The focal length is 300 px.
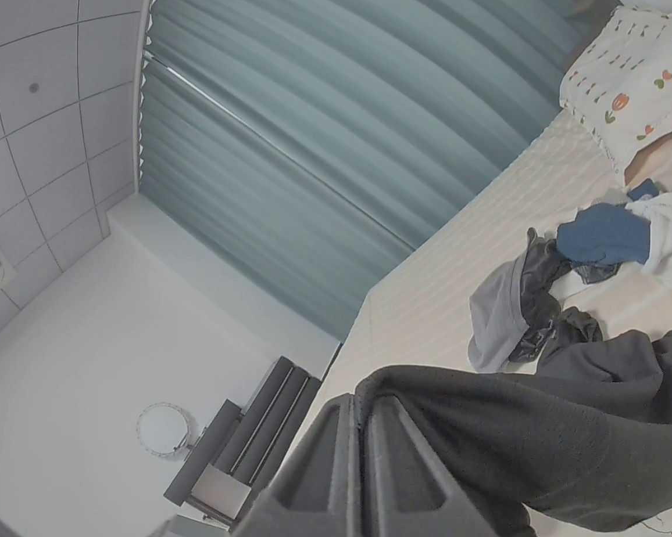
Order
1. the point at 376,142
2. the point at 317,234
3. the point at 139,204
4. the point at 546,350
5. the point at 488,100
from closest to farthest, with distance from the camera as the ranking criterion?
the point at 546,350
the point at 488,100
the point at 376,142
the point at 317,234
the point at 139,204

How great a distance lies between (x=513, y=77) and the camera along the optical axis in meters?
1.08

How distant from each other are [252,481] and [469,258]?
8.229ft

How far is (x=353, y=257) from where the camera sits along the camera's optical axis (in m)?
2.25

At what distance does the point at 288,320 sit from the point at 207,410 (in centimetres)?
121.0

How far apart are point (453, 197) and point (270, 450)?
248.3 centimetres

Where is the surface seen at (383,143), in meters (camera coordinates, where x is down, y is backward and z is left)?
(-0.693, -1.572, -0.262)

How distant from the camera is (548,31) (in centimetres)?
89.0

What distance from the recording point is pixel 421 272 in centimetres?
131.1

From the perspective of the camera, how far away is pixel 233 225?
2.65 m

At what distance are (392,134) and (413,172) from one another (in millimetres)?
246

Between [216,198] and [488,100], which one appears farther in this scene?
[216,198]

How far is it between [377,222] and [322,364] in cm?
175.4

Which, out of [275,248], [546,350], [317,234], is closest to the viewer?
[546,350]

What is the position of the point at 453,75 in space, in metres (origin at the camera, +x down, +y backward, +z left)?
(-0.908, -1.189, -0.552)

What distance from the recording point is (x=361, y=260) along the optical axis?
7.370ft

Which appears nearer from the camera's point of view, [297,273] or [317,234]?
[317,234]

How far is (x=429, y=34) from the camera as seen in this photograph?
1.10 m

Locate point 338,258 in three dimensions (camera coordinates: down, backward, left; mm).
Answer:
(-80, -2336, -20)

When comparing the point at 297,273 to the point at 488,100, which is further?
the point at 297,273

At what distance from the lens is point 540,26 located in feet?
2.93

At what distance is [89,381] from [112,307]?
767mm

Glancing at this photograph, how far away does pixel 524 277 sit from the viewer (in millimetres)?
488
